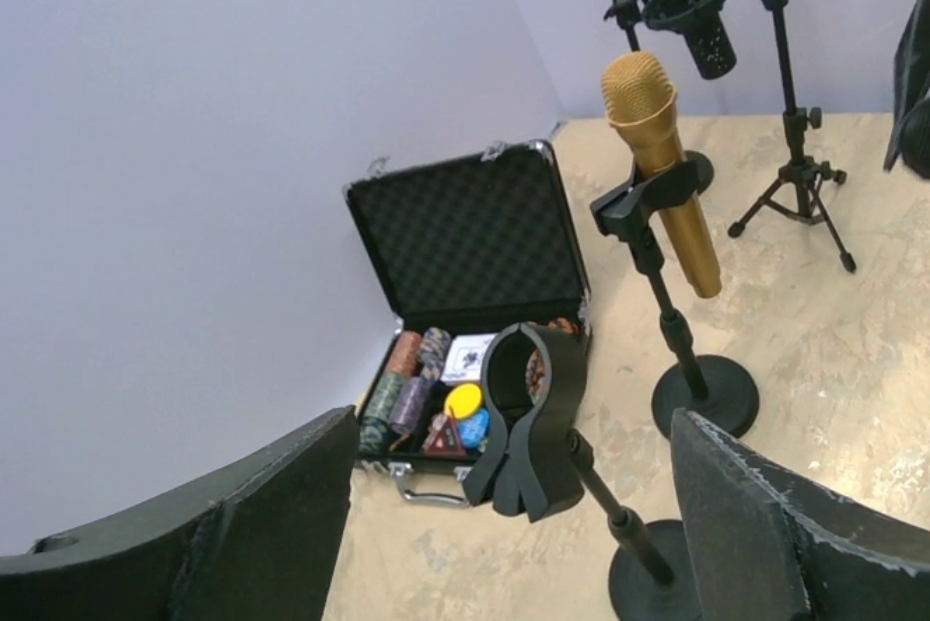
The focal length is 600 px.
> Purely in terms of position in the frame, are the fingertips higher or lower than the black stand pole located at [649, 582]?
higher
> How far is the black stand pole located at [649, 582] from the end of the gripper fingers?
44.5 centimeters
